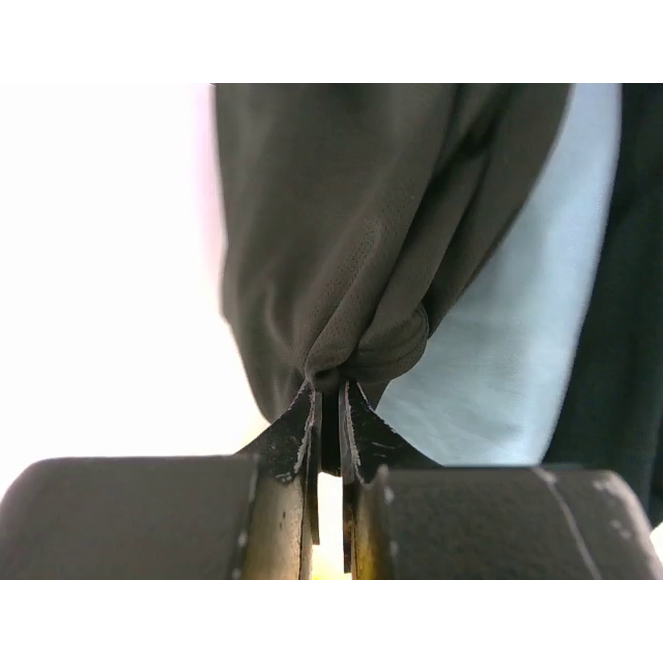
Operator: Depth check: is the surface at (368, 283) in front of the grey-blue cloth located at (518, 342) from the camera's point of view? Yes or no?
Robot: yes
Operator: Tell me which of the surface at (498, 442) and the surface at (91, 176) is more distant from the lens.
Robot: the surface at (91, 176)
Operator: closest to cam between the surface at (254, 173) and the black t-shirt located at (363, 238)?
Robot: the black t-shirt located at (363, 238)
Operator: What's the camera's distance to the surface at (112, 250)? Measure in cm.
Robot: 28.9 cm
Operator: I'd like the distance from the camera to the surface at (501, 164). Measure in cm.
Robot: 13.6 cm
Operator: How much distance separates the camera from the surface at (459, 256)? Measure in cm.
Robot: 14.4 cm
